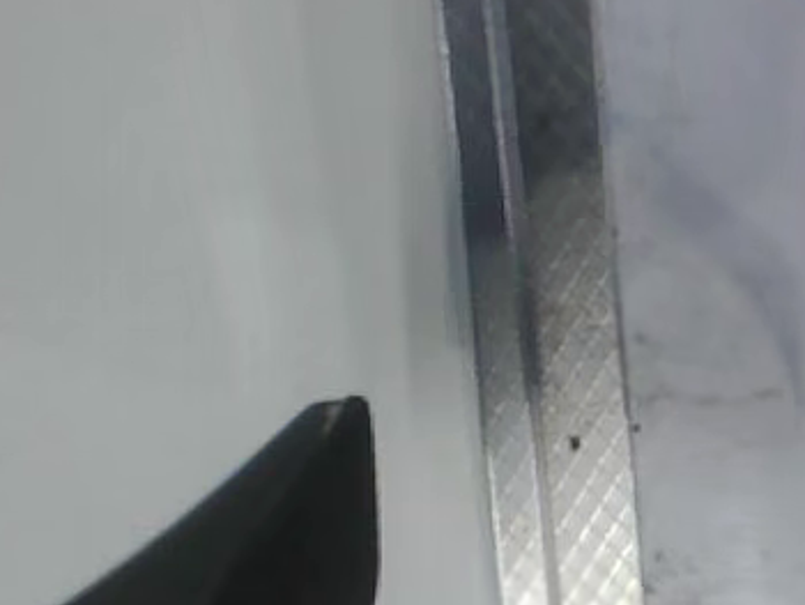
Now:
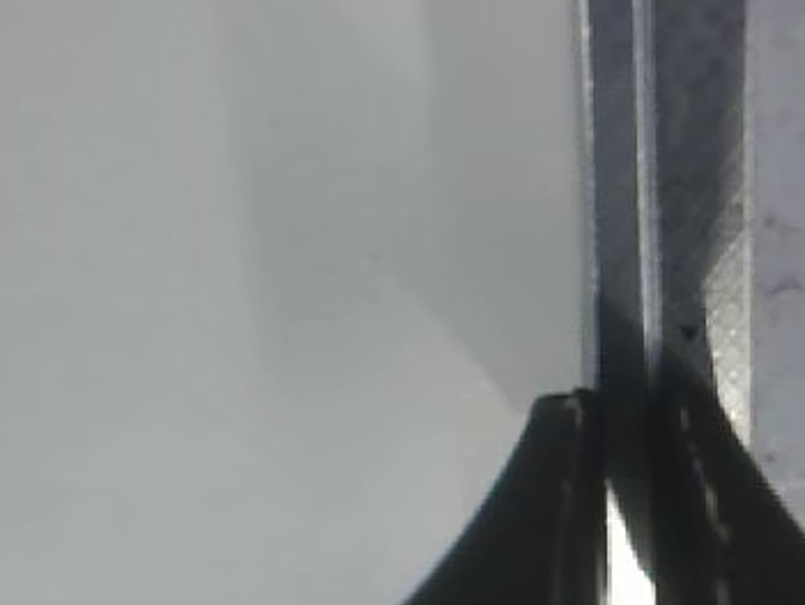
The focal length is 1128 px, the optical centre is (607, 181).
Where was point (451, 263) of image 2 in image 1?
[362, 386]
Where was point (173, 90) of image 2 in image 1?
[114, 242]
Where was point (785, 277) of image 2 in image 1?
[657, 387]
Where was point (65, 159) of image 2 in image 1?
[18, 305]
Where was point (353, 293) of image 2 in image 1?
[274, 416]
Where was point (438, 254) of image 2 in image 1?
[349, 378]
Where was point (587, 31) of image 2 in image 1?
[470, 179]
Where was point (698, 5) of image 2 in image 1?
[563, 154]
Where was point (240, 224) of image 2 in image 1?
[172, 357]
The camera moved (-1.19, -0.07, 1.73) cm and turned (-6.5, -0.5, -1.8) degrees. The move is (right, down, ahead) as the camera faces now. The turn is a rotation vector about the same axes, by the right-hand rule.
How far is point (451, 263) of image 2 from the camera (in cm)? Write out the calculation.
Same point in image 1: (362, 386)
Lens distortion: small
Corrected for the turn = (362, 386) rotated by (6.5, 0.5, 1.8) degrees = (371, 248)
Parallax in x = 371 - 451 = -80 px
Pixels from centre = 371 - 607 = -236 px
Depth = (focal length · move right - pixels from centre · move ahead) / parallax = (1128 · (-1.19) - (-236) · 1.73) / (-80) = (-1342.32 - (-408.28)) / (-80) = -934.04 / (-80) = 11.7 cm
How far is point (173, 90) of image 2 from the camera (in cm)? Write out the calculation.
Same point in image 1: (114, 242)
Lens distortion: small
Corrected for the turn = (114, 242) rotated by (6.5, 0.5, 1.8) degrees = (126, 99)
Parallax in x = 126 - 173 = -47 px
Pixels from centre = 126 - 607 = -481 px
Depth = (focal length · move right - pixels from centre · move ahead) / parallax = (1128 · (-1.19) - (-481) · 1.73) / (-47) = (-1342.32 - (-832.13)) / (-47) = -510.19 / (-47) = 10.9 cm
